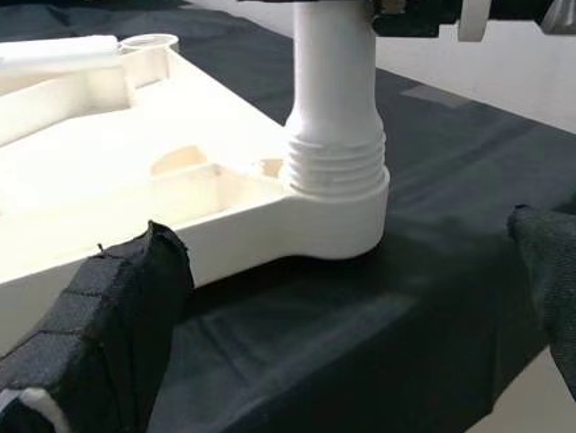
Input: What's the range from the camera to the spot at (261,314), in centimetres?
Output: Approximately 25.6 centimetres.
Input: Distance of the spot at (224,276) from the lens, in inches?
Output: About 10.5 inches from the camera.
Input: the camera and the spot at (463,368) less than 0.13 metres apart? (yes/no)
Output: No.
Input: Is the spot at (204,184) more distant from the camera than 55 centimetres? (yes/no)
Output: No.
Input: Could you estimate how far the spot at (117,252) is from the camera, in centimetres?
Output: 8.7 centimetres from the camera.
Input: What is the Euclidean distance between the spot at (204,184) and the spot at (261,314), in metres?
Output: Somewhere around 0.084 metres.
